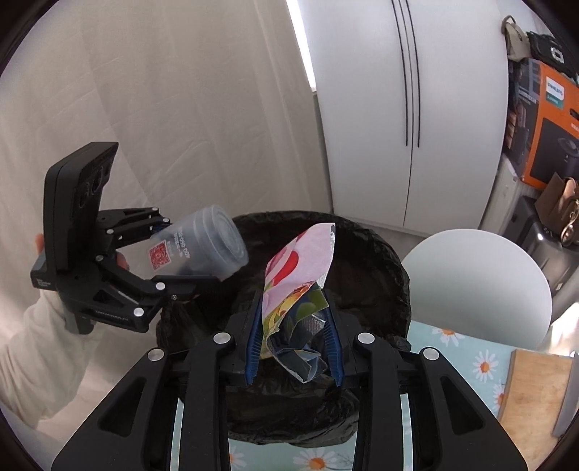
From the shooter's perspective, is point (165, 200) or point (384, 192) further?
point (384, 192)

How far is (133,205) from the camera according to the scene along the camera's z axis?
1.412 feet

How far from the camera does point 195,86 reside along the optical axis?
46.4 cm

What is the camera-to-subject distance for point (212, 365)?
6.3 cm

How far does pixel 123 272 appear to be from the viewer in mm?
130

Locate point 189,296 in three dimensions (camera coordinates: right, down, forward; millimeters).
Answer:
(-75, 42, 152)

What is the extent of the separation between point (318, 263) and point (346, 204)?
1420mm

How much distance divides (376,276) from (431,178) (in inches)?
42.64

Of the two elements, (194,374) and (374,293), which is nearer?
(194,374)

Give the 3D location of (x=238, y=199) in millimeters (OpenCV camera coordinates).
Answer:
(-172, -142, 739)

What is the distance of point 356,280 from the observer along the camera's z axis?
27.2cm

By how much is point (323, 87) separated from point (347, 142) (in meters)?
0.34

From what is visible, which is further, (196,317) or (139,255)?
(139,255)

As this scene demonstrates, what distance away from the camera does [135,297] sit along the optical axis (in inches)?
4.83

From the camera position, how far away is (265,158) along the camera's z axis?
799 mm

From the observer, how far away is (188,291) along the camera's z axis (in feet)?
0.50

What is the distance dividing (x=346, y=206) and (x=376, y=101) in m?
0.75
